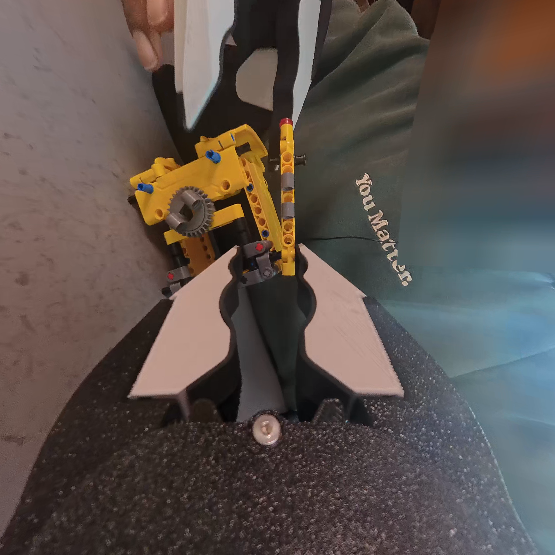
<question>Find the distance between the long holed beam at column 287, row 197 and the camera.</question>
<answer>0.14 metres from the camera.</answer>
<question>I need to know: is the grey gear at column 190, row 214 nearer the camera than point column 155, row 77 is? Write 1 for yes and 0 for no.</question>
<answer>1</answer>
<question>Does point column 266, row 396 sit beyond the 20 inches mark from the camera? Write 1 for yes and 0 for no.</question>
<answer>0</answer>
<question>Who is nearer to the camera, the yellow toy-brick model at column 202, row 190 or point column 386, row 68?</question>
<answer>The nearer one is the yellow toy-brick model at column 202, row 190.</answer>
